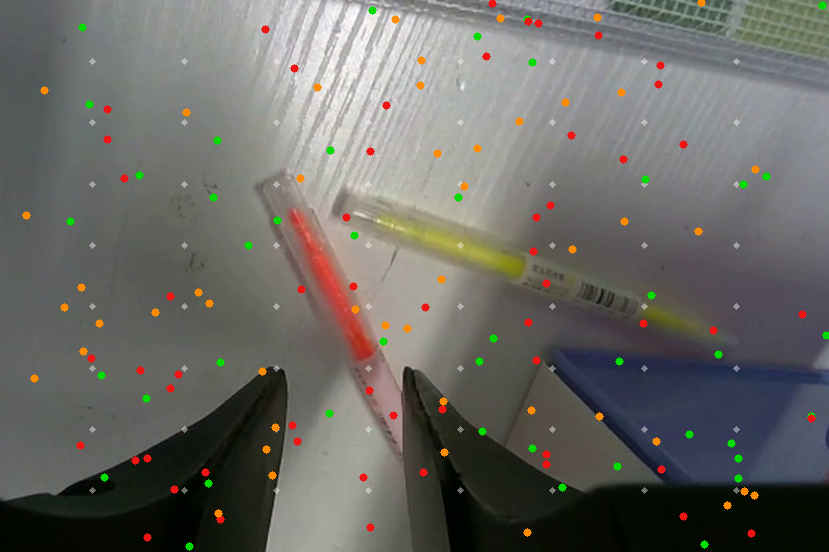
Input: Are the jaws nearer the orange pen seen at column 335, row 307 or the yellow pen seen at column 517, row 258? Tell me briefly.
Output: The orange pen — that one's closer.
